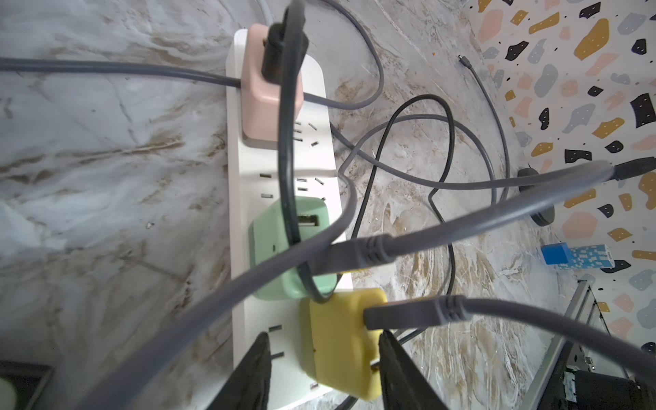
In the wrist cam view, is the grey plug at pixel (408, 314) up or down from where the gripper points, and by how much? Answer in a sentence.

From the hand camera's perspective, the grey plug at pixel (408, 314) is offset from the gripper centerline by 22 mm up.

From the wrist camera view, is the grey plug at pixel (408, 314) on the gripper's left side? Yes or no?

no

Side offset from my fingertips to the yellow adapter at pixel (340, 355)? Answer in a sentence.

Relative to the jaws, the side-to-side position of the yellow adapter at pixel (340, 355) is 7 mm to the right.

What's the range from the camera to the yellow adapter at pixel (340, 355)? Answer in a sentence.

From the viewpoint of this photo, the yellow adapter at pixel (340, 355) is 98 mm away.

